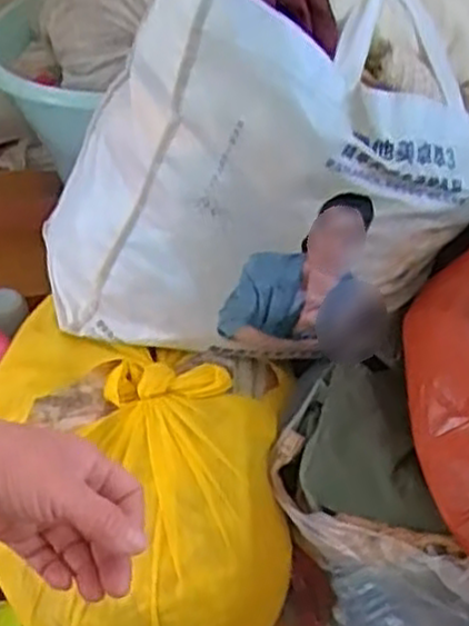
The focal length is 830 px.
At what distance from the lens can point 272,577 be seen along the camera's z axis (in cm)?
64.0

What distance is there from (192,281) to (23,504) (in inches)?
11.51

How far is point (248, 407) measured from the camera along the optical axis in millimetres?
702

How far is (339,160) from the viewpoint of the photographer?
602mm

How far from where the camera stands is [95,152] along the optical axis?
767mm

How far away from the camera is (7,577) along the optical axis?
64.2 centimetres

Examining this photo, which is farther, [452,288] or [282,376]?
[282,376]

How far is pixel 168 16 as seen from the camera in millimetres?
609

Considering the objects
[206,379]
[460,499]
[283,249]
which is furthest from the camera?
[206,379]

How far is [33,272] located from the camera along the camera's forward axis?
4.269 ft

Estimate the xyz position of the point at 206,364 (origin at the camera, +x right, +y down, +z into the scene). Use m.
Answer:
(-0.025, 0.045, 0.723)

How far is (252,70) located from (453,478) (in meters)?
0.31

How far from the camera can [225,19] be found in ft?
1.86

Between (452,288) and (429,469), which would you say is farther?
(452,288)

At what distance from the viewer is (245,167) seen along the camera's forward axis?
2.009 ft

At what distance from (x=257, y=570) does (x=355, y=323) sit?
226 mm

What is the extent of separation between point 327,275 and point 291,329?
6.3 centimetres

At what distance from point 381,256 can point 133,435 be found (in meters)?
0.25

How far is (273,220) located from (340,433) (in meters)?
0.17

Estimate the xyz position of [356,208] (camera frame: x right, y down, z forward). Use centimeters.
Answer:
(9.0, -7.6, 62.6)

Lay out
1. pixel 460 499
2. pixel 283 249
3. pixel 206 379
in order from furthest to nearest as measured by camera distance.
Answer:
pixel 206 379
pixel 283 249
pixel 460 499

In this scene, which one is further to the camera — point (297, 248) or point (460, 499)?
point (297, 248)

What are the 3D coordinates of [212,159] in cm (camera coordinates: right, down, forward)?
(-1.6, -11.0, 62.0)
